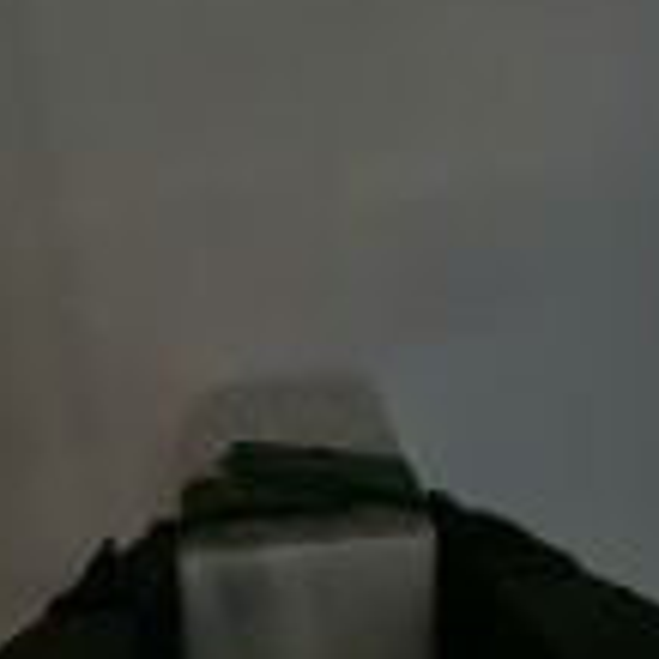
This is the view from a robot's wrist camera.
Is distance camera to point column 299, row 287 smaller than 10 cm?
Options: No | Yes
No

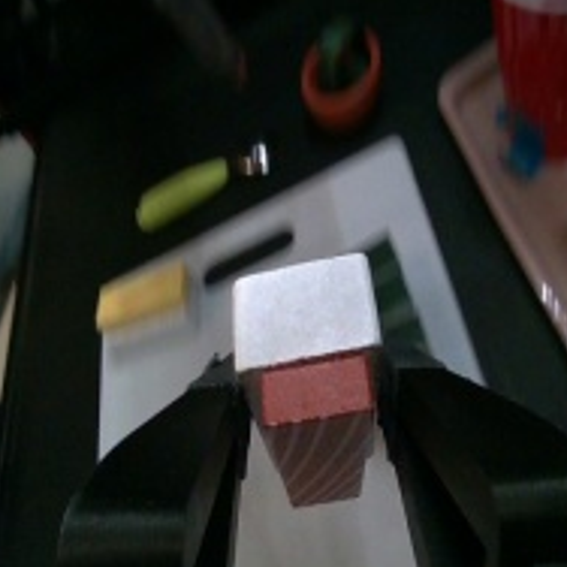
Is distance camera to point column 209, row 357 smaller than 20 cm?
Options: Yes | No
No

